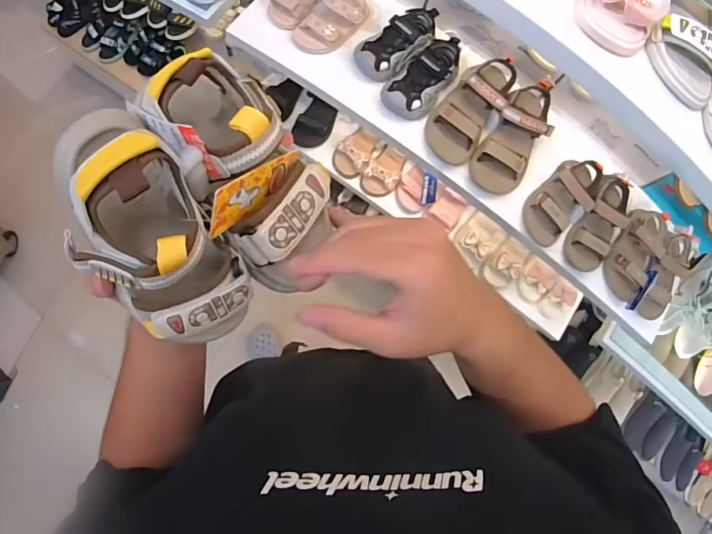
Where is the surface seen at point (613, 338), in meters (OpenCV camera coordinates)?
(0.575, 0.162, 0.962)

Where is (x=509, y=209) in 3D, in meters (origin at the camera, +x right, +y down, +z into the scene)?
(0.258, -0.096, 0.780)

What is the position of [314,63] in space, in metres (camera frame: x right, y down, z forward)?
(-0.068, -0.345, 0.767)

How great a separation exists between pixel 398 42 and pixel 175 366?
2.001ft

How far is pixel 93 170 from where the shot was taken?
207 millimetres

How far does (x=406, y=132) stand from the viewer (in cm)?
76.2

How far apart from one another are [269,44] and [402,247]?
642 mm

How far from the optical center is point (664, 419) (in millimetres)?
1296

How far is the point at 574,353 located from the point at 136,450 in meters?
1.219

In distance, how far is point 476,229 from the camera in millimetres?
1141

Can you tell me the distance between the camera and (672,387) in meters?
0.996

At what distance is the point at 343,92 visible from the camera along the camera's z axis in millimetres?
761

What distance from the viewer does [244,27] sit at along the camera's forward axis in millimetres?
763

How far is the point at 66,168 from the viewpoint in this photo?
0.765 feet

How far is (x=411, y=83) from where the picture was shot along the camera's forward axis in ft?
2.407
